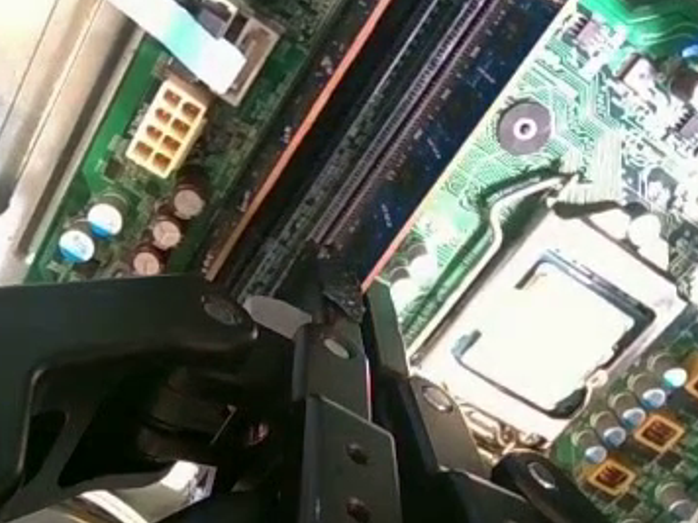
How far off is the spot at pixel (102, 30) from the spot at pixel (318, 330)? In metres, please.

0.095 metres

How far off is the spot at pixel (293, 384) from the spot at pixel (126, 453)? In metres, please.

0.025 metres

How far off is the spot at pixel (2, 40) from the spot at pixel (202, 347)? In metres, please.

0.119 metres

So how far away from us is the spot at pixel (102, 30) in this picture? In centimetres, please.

17.7 centimetres

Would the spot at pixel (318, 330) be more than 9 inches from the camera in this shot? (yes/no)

no

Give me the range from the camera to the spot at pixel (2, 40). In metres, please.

0.181 metres

